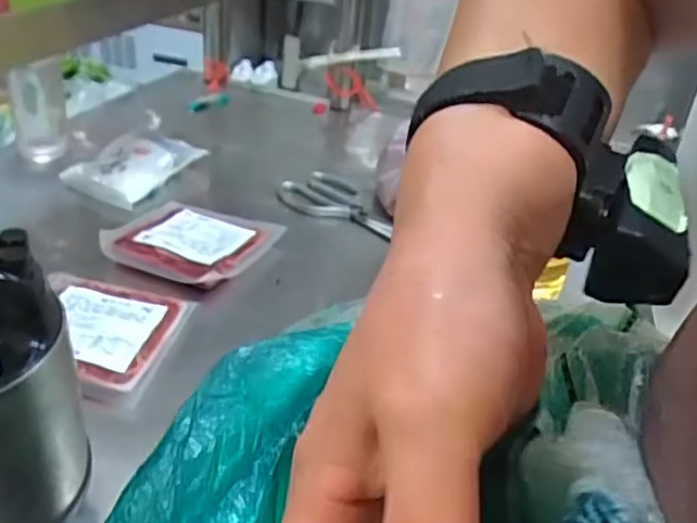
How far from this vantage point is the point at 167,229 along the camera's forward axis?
79.7cm

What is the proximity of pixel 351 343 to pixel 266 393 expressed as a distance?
7.4cm

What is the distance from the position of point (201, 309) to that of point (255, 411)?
0.471 metres

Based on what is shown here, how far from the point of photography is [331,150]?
4.289ft

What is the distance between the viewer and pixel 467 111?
22.2 cm

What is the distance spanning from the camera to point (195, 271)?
715mm

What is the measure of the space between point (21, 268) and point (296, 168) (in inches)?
32.65

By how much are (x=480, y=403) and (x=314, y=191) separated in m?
0.807

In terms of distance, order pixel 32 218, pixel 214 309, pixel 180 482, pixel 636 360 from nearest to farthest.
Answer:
1. pixel 180 482
2. pixel 636 360
3. pixel 214 309
4. pixel 32 218

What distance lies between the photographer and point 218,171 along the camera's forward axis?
3.254ft

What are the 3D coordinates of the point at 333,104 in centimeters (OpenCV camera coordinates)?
(-2.7, -29.1, 127.5)

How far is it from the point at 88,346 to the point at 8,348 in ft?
0.776

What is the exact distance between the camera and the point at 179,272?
2.350 ft

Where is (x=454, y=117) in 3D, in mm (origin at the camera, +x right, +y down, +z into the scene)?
(34, -46, 222)

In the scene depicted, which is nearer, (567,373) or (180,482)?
(180,482)

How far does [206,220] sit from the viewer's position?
2.727 feet

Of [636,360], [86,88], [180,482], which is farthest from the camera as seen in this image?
[86,88]

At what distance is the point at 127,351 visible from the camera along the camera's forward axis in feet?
2.007

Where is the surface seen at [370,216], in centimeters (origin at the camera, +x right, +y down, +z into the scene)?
(2.9, -5.9, 89.6)

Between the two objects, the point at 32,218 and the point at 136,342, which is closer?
the point at 136,342

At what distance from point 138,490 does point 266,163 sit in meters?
0.958

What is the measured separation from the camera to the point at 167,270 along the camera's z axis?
2.366 ft

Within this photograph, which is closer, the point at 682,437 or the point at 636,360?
the point at 682,437
